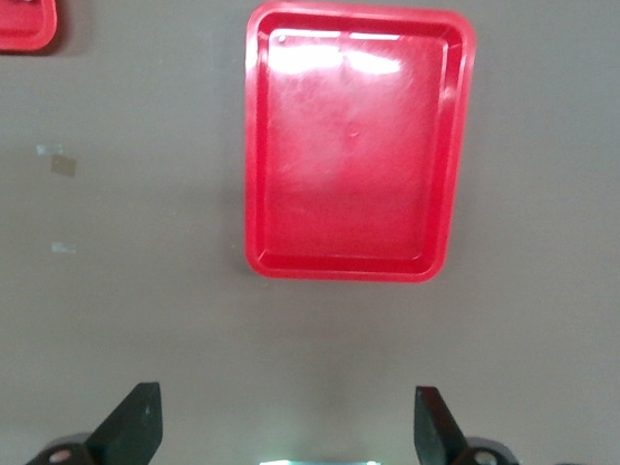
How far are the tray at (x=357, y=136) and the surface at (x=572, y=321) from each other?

The segment joining the tray at (x=357, y=136) and the surface at (x=572, y=321) has a length of 16.7 in.

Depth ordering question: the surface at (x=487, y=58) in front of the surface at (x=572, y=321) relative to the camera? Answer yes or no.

yes

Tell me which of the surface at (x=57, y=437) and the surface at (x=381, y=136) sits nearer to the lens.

Of the two, the surface at (x=57, y=437) and the surface at (x=381, y=136), the one nearest the camera is the surface at (x=381, y=136).

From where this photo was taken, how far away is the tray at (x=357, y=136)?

From the look of it, the tray at (x=357, y=136) is 21.7 in from the camera.

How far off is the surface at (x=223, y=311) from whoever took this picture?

The range from the camera to the surface at (x=223, y=311) is 24.4 in.

